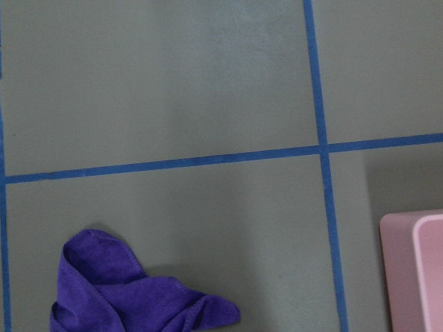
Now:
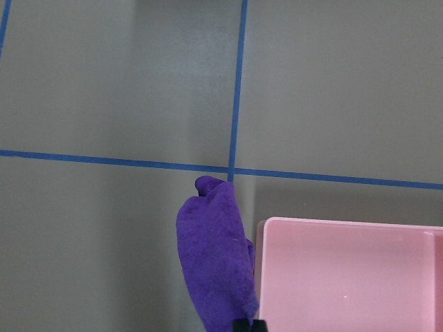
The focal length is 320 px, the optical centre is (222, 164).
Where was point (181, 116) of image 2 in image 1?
[237, 86]
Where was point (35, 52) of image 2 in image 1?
[39, 45]
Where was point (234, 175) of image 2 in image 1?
[330, 154]
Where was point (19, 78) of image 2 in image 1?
[26, 82]
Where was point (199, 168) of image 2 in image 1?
[275, 154]
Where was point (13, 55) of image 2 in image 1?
[15, 55]
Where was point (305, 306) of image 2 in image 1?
out of view
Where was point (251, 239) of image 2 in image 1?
[372, 244]
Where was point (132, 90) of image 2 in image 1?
[165, 64]
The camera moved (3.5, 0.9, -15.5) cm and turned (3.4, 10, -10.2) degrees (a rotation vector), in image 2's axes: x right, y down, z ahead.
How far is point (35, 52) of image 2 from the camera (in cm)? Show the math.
Same point in image 1: (39, 45)
Lens distortion: small
Corrected for the turn = (39, 45) rotated by (-3.4, -10, 10.2) degrees = (-12, 15)
Parallax in x = -12 - 35 = -47 px
Pixels from centre = -12 - 222 = -234 px
Depth = (focal length · move right - pixels from centre · move ahead) / parallax = (320 · 3.5 - (-234) · (-15.5)) / (-47) = (1120 - 3627) / (-47) = -2507 / (-47) = 53.3 cm
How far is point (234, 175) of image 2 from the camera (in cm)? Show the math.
Same point in image 1: (330, 154)
Lens distortion: small
Corrected for the turn = (330, 154) rotated by (-3.4, -10, 10.2) degrees = (269, 187)
Parallax in x = 269 - 234 = 35 px
Pixels from centre = 269 - 222 = 47 px
Depth = (focal length · move right - pixels from centre · move ahead) / parallax = (320 · 3.5 - 47 · (-15.5)) / 35 = (1120 - (-728.5)) / 35 = 1848.5 / 35 = 52.8 cm
